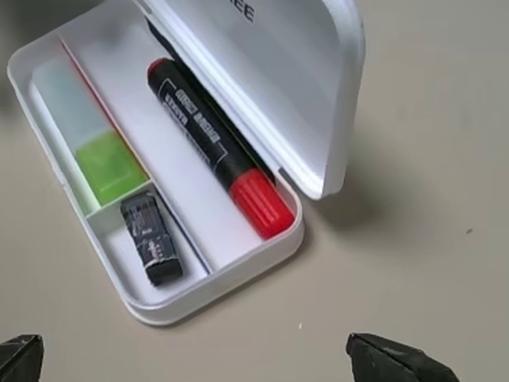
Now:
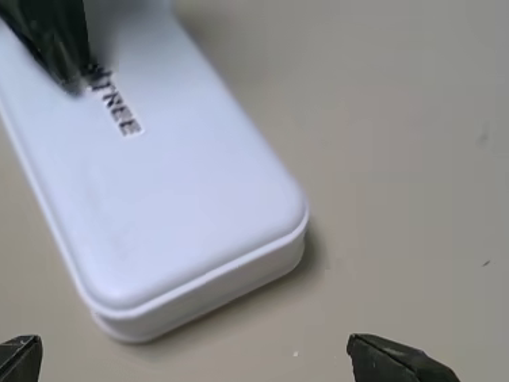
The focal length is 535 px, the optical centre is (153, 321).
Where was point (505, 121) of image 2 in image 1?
[485, 103]
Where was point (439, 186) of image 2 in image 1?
[426, 168]
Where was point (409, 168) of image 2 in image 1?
[399, 154]
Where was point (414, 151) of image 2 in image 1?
[403, 138]
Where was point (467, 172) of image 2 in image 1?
[451, 153]
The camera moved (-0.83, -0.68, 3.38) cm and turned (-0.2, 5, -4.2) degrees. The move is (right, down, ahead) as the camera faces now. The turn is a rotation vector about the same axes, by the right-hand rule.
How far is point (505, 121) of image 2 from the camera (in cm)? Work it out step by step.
Match in image 1: (485, 103)
Lens distortion: too large to triangulate
Depth by eye ≈ 21.0 cm
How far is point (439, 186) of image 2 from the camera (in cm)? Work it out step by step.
Match in image 1: (426, 168)
Lens distortion: small
Corrected for the turn = (426, 168) rotated by (0.2, -5, 4.2) degrees = (380, 190)
Shift in x = 380 − 439 = -59 px
Pixels from centre = 380 − 153 = 227 px
Depth = (focal length × move right − pixels from centre × move ahead) ÷ shift = (535 × (-0.83) − 227 × 3.38) ÷ (-59) = (-444.05 − 767.26) ÷ (-59) = -1211.31 ÷ (-59) = 20.5 cm
